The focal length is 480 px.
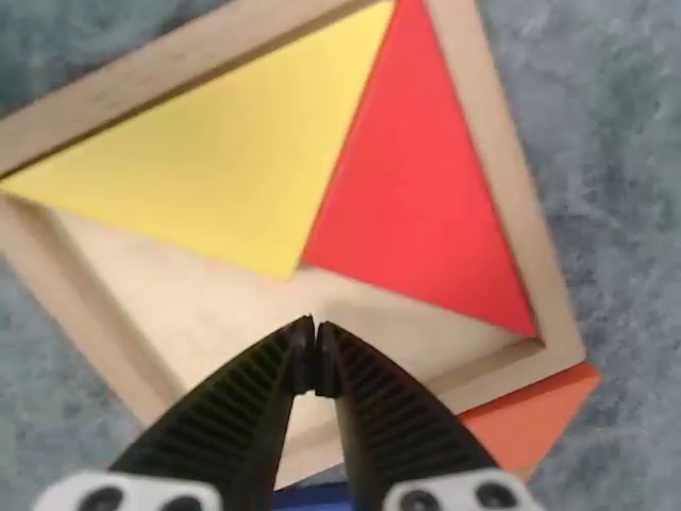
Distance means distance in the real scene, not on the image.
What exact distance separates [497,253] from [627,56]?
5.7 cm

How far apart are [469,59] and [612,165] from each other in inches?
2.05

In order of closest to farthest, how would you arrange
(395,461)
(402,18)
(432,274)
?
1. (395,461)
2. (402,18)
3. (432,274)

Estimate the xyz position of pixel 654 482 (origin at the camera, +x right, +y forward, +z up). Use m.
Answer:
(0.115, 0.173, -0.084)

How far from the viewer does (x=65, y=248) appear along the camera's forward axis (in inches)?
4.82

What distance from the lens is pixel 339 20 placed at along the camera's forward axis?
10.4 cm

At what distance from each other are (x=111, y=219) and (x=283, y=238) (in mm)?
41

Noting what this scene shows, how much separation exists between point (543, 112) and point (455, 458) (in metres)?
0.086

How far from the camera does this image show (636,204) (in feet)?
0.435

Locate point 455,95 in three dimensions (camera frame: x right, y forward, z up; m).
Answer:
(0.028, 0.112, 0.036)

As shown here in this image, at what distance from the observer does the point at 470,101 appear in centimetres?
11.1

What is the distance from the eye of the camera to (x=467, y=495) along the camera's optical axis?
0.240 ft

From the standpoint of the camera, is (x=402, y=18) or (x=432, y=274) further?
(x=432, y=274)

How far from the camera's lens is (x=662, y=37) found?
0.385ft

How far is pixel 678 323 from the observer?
0.487 ft

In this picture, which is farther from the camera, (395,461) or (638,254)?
(638,254)

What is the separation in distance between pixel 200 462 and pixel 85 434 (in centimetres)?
8.4

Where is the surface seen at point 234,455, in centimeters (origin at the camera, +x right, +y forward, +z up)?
(-1.7, 8.3, -3.5)

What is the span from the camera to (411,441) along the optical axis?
0.087 metres

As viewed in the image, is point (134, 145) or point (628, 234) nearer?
point (134, 145)

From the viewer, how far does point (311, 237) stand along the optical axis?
121mm

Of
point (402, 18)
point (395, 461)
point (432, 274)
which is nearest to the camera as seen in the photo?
point (395, 461)

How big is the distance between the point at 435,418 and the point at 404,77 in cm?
7.3
